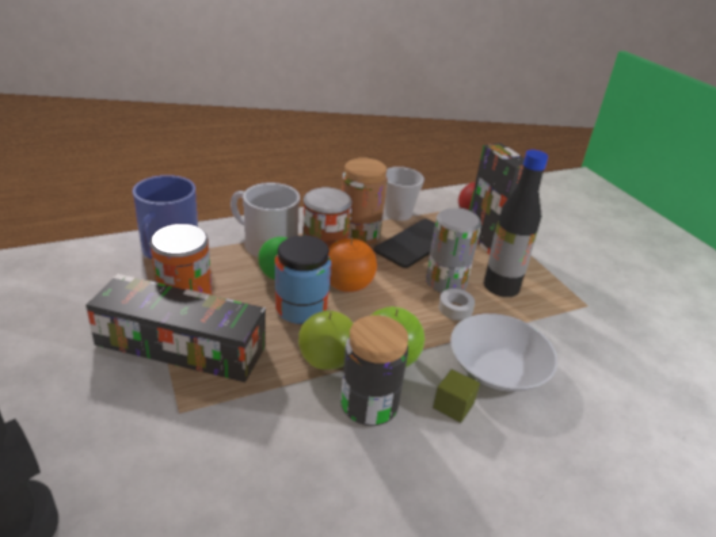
camera-to-block at <456, 395> distance	27.6 inches
the mug at <163, 212> distance from viewpoint	34.5 inches
more distant: the can at <452, 250> or the phone at <408, 244>	the phone
pixel <133, 331> vs pixel <346, 256> closest	pixel <133, 331>
direct distance the can at <452, 250>–pixel <133, 331>	17.5 inches
